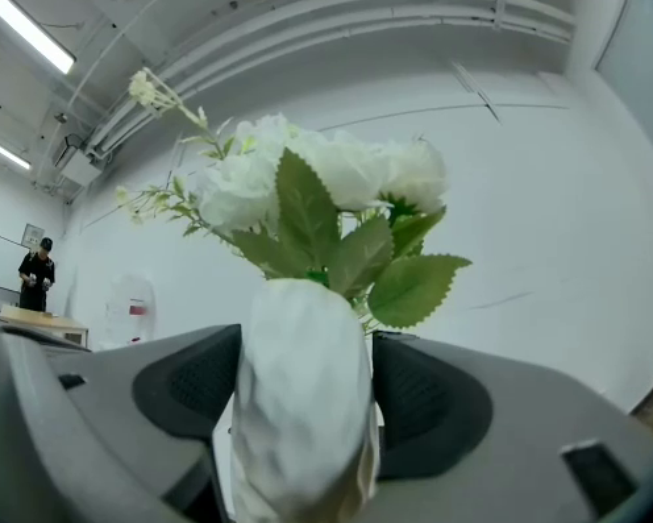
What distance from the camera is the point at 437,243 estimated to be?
898 mm

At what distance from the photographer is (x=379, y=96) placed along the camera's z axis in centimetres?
115.1

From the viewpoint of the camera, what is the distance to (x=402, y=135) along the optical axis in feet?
3.42

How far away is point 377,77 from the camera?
1202 mm

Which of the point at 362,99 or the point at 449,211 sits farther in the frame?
the point at 362,99

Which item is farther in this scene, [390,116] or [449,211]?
[390,116]

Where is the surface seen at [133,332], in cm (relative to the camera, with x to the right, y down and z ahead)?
(-137.7, 58.1, 105.8)

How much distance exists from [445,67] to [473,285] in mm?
1766

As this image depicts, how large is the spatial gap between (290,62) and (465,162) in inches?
80.28

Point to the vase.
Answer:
(302, 410)

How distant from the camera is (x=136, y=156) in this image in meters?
1.80

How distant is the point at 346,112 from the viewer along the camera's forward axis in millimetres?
1164

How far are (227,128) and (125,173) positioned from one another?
75.65 inches

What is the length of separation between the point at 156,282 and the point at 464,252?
200.0cm

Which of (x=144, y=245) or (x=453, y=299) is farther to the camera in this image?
(x=144, y=245)

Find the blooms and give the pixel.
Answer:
[344, 170]

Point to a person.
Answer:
(36, 273)

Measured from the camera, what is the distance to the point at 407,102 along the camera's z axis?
108.5 cm

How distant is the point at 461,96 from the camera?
1003mm

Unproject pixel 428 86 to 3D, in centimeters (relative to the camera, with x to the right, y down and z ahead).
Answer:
(82.1, -128.2, 109.2)
